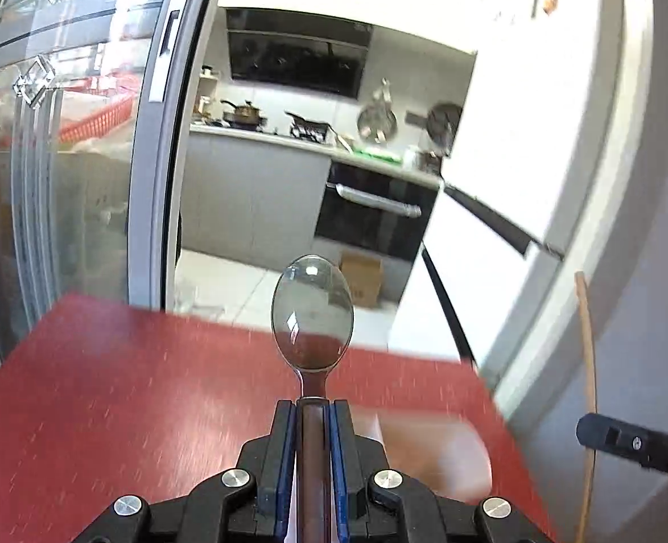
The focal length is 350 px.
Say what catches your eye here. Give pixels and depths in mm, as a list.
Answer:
- red table (83, 415): 298 mm
- spoon (313, 324): 136 mm

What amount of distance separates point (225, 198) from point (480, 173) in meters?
1.444

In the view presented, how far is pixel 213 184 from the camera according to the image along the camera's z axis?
190.4 centimetres

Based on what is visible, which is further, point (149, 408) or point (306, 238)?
point (306, 238)

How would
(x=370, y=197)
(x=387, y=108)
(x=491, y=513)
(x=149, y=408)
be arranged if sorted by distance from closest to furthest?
(x=491, y=513) → (x=149, y=408) → (x=370, y=197) → (x=387, y=108)

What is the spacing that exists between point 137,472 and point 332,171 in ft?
5.697

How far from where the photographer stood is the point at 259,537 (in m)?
0.060

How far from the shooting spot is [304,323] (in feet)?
0.447

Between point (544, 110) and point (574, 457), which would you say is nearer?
point (574, 457)

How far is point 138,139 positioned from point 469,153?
0.999 metres

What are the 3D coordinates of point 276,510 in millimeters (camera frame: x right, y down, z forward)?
(-13, 55, 67)

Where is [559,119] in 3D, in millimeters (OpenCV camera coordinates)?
(428, -305, 528)

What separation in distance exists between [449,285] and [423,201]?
3.159 feet

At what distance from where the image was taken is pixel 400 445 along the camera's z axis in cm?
25.0

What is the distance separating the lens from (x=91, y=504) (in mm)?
211

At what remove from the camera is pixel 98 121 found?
1.626 feet

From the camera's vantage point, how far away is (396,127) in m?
2.167

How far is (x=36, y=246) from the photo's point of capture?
561 mm
